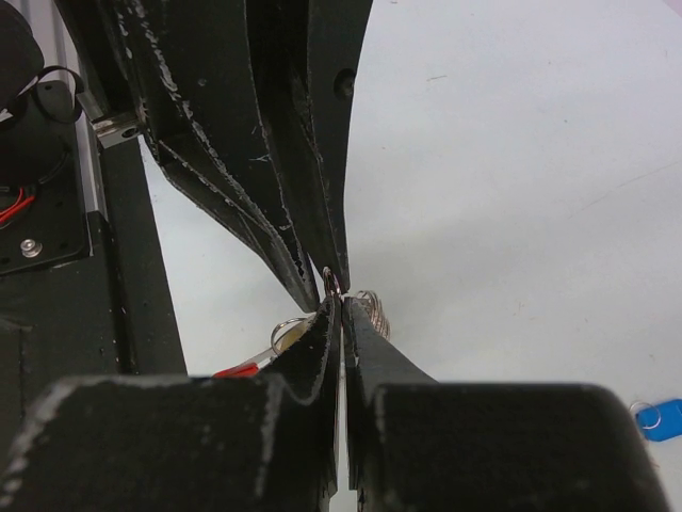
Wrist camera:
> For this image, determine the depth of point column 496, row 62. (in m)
0.469 m
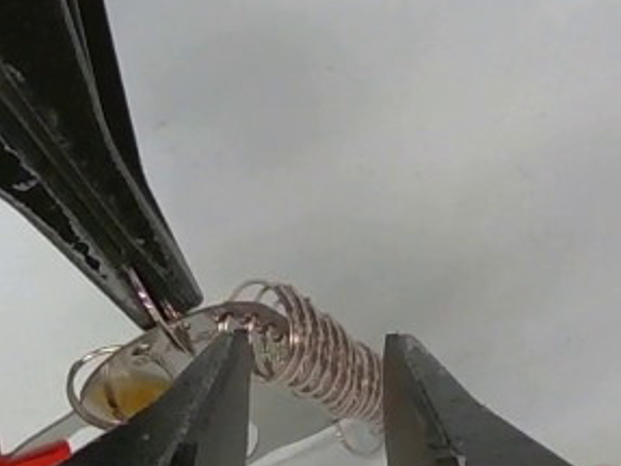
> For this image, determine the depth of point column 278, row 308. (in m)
0.186 m
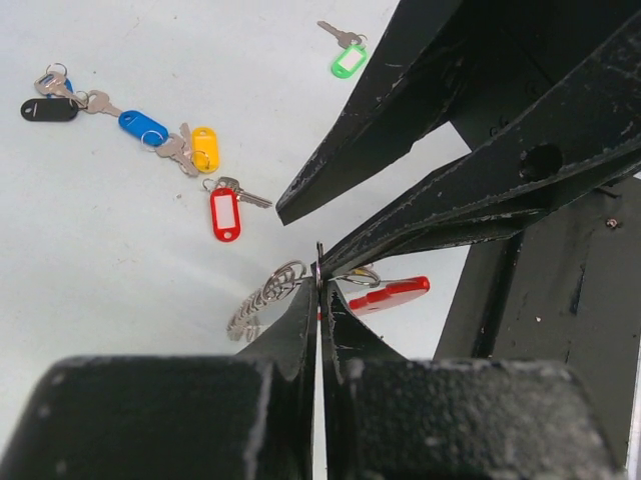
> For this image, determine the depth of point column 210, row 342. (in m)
0.291 m
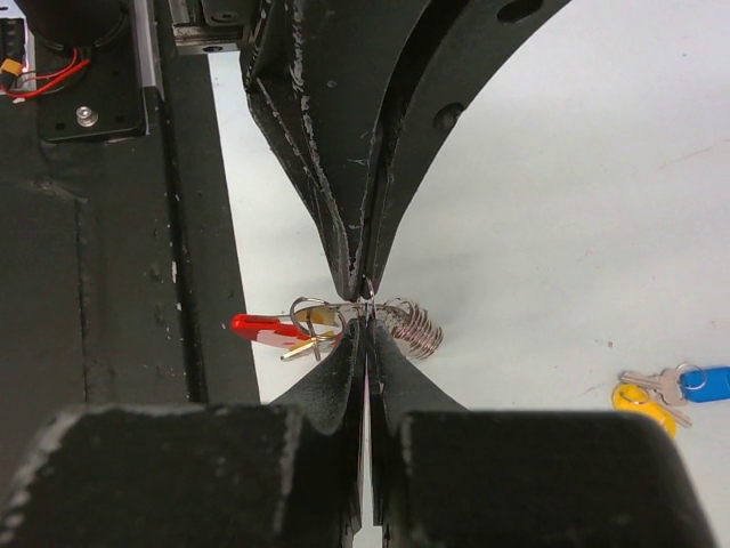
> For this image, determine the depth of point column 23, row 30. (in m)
0.342 m
